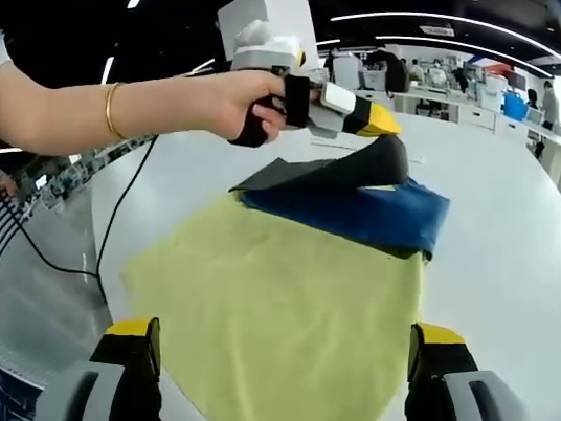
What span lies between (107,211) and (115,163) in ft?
3.27

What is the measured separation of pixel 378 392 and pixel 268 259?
0.18m

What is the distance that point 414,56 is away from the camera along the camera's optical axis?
4.25 meters

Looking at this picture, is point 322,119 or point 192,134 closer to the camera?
point 322,119

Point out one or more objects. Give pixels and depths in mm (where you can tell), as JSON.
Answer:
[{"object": "garment", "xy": [284, 293], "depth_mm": 205}, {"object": "dark sleeve", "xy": [362, 162]}, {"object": "white counter", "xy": [524, 220]}]

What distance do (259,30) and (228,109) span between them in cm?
9.5

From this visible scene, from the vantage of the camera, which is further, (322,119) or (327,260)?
(327,260)

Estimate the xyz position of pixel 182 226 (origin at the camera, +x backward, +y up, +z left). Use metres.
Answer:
(-0.339, -0.026, 0.161)

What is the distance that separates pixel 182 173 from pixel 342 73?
233.0 cm

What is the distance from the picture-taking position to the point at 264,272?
23.2cm

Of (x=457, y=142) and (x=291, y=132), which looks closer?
(x=457, y=142)

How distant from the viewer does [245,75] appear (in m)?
0.16

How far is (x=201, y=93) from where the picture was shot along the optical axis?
15.5cm

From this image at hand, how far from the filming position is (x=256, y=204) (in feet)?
1.13

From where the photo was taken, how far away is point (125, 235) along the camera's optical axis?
1.170 ft

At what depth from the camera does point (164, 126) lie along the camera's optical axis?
0.16m

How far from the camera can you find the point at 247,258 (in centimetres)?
25.6

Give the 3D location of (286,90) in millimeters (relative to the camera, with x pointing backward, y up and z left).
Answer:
(-177, 107, -5)
